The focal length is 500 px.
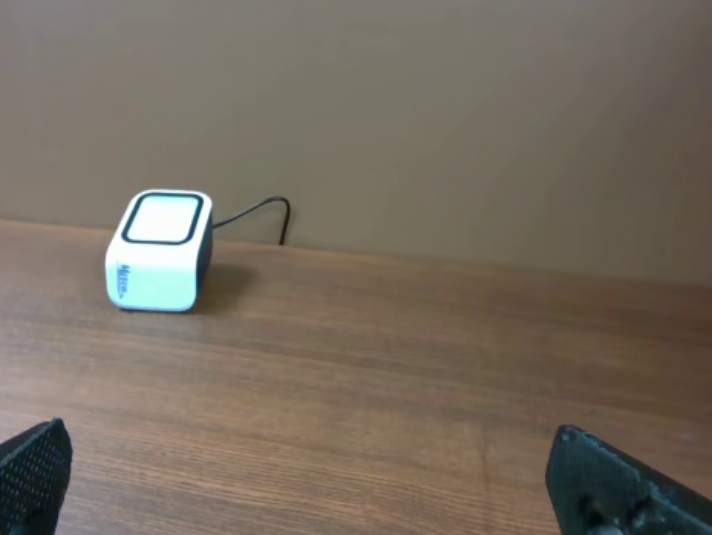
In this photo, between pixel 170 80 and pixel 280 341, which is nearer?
pixel 280 341

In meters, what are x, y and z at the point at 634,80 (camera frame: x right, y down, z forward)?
(0.286, -0.193, 0.537)

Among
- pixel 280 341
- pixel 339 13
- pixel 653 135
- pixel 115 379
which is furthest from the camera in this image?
pixel 653 135

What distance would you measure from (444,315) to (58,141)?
0.523m

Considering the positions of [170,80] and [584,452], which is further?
[170,80]

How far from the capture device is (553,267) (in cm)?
63.4

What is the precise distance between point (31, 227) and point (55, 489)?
2.227ft

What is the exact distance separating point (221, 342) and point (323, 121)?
0.284 meters

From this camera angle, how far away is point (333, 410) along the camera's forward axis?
37.4cm

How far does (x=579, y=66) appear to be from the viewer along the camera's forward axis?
53.4 cm

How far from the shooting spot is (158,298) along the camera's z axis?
46.7 centimetres

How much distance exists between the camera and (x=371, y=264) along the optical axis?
61.0cm

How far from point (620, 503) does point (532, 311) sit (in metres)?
0.482

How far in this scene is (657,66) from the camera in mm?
530

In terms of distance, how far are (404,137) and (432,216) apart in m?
0.103

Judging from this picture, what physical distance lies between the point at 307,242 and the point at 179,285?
212 mm

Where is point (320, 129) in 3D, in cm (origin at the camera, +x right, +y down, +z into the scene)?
(-4.2, -16.1, 57.7)

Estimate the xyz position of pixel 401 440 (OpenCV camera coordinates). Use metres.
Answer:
(0.031, 0.122, 0.354)

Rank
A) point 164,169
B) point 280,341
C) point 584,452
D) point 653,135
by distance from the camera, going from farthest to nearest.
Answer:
point 164,169 → point 653,135 → point 280,341 → point 584,452

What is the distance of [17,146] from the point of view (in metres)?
0.608

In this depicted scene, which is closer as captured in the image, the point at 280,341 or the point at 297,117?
the point at 280,341

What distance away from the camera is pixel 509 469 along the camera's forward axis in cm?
34.0

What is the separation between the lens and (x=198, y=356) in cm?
41.6
